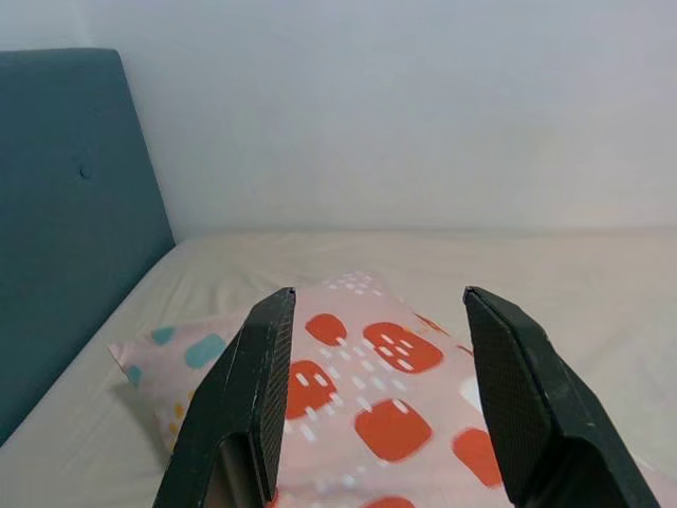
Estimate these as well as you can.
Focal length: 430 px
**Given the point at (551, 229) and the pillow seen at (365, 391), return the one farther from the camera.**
Between the point at (551, 229) and the pillow seen at (365, 391), the greater distance from the camera belongs to the point at (551, 229).

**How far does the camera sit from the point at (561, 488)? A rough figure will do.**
From the viewpoint of this photo, the point at (561, 488) is 7cm away.

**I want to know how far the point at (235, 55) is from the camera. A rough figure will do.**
The distance from the camera to the point at (235, 55) is 87cm.

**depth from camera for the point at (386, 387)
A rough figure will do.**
The depth of the point at (386, 387) is 38cm.

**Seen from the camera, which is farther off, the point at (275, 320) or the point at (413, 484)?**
Seen from the camera, of the point at (275, 320) and the point at (413, 484) the further one is the point at (413, 484).

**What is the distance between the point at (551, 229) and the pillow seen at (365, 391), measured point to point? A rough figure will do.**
The segment joining the point at (551, 229) and the pillow seen at (365, 391) has a length of 74cm.

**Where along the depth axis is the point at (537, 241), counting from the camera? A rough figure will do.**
The camera depth at the point at (537, 241) is 91cm.

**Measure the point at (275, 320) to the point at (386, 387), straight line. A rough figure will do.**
The point at (275, 320) and the point at (386, 387) sit about 31cm from each other.

